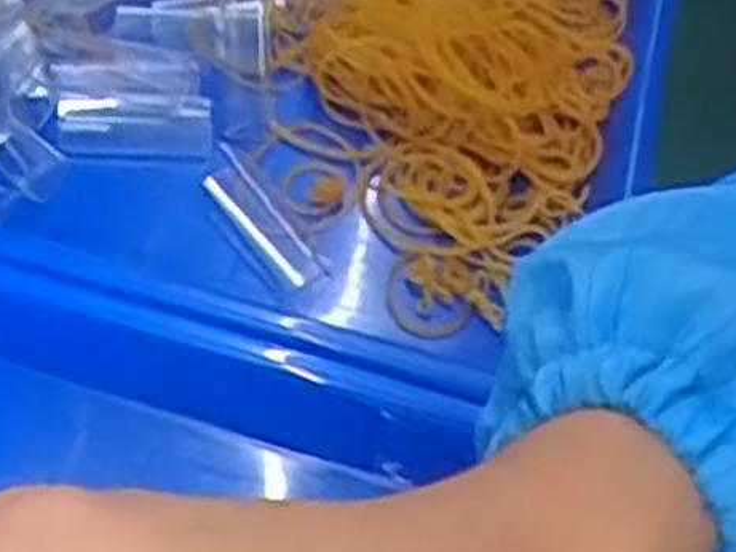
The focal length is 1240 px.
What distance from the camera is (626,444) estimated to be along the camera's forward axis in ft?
0.67

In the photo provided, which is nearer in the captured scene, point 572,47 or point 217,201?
point 217,201

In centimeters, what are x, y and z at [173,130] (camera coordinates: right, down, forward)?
(-6.9, -5.2, 43.3)

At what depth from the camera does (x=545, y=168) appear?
437mm

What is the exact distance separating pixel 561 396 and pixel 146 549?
86mm

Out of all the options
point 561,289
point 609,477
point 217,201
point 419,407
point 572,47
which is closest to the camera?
point 609,477

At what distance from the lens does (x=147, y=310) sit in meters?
0.36

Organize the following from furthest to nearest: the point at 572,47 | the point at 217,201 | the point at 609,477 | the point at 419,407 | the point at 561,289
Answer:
the point at 572,47, the point at 217,201, the point at 419,407, the point at 561,289, the point at 609,477

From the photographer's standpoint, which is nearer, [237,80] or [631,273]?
[631,273]

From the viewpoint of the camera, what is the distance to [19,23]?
44.4cm

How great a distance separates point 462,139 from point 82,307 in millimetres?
151

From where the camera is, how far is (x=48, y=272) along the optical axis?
0.37 meters

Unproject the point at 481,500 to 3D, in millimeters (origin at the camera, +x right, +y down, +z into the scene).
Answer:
(17, 34, 194)

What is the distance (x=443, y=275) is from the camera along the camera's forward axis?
410 millimetres

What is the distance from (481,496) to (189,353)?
0.18 meters

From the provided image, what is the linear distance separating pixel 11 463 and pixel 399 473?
0.374 feet

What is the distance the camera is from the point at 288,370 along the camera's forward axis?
360mm

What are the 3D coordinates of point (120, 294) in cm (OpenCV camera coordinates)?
(-7.4, 0.6, 36.5)

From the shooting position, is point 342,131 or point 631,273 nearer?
point 631,273

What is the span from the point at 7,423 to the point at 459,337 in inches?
5.66

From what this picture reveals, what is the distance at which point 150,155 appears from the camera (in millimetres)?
433

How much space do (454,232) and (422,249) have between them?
14mm

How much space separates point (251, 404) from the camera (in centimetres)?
36.5
